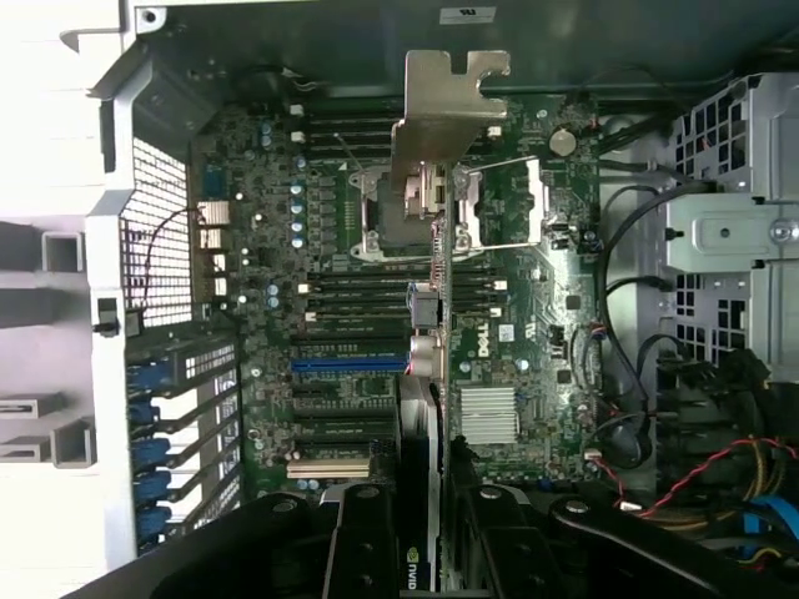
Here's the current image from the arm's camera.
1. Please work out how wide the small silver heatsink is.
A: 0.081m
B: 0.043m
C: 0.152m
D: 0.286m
B
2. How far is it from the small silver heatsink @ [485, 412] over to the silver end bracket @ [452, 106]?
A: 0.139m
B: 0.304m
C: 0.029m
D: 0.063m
B
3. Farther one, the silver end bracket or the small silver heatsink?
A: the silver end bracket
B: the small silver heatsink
B
